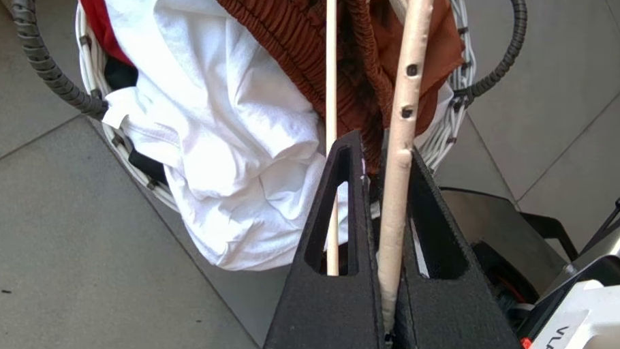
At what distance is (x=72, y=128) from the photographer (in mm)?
630

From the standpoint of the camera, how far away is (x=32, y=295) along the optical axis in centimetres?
60.8

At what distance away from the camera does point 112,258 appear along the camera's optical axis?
646 millimetres

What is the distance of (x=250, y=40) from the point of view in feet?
1.03

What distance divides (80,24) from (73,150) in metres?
0.34

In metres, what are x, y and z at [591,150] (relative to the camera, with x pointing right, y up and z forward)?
(0.712, 0.061, 1.082)

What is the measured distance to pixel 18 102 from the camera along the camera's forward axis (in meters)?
0.60

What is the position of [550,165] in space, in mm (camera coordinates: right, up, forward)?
(568, 20, 1019)

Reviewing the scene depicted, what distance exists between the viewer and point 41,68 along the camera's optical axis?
0.931 feet

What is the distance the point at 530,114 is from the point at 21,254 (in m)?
1.00

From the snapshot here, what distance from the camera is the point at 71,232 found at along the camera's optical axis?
62.7cm

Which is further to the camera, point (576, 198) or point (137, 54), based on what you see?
point (576, 198)

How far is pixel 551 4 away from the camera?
1030mm

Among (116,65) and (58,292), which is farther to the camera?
(58,292)

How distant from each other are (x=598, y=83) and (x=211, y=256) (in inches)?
45.15

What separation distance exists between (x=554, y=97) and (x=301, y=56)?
3.124ft

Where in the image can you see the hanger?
[406,103]
